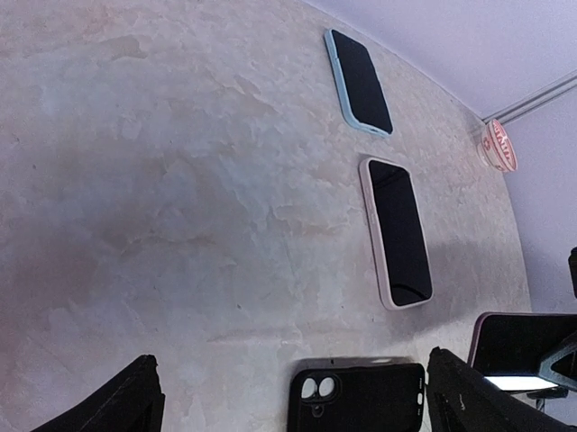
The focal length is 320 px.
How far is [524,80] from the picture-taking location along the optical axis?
55.5 cm

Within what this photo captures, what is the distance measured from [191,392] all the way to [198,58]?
9.97 inches

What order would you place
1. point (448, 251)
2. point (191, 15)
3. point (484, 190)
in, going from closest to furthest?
point (191, 15) → point (448, 251) → point (484, 190)

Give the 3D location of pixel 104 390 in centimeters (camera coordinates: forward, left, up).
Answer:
(6.7, 5.0, -4.7)

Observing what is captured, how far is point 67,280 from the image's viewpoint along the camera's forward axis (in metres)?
0.145

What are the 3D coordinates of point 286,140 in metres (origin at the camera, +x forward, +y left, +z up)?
(0.268, 0.003, 0.065)

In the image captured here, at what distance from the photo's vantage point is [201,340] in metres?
0.179

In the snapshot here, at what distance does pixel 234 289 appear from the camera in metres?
0.203

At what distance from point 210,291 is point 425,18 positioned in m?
0.525

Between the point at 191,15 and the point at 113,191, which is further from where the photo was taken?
the point at 191,15

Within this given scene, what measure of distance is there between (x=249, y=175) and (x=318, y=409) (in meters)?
0.183

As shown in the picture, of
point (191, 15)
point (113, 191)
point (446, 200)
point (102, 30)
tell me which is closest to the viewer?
point (113, 191)

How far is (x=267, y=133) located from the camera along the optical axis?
258 mm

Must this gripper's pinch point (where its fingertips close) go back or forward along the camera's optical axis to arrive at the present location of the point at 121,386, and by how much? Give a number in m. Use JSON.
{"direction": "back", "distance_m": 0.024}

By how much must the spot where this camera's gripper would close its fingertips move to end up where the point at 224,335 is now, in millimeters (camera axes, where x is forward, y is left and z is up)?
(94, 42, -24)

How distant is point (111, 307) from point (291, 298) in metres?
0.123

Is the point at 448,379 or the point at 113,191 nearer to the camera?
the point at 448,379

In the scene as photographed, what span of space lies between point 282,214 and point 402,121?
10.11 inches

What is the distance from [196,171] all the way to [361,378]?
204mm

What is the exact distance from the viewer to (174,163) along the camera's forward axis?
0.671 feet

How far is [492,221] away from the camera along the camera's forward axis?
49.8 cm

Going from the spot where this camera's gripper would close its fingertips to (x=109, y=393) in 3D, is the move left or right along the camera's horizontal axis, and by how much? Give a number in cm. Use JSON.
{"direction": "left", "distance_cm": 4.9}

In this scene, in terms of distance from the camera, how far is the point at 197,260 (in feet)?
0.638

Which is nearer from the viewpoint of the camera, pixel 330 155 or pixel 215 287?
pixel 215 287

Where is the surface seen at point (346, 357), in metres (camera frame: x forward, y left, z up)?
(0.235, -0.046, -0.112)

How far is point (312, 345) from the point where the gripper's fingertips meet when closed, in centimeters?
13.5

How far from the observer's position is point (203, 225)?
0.668 ft
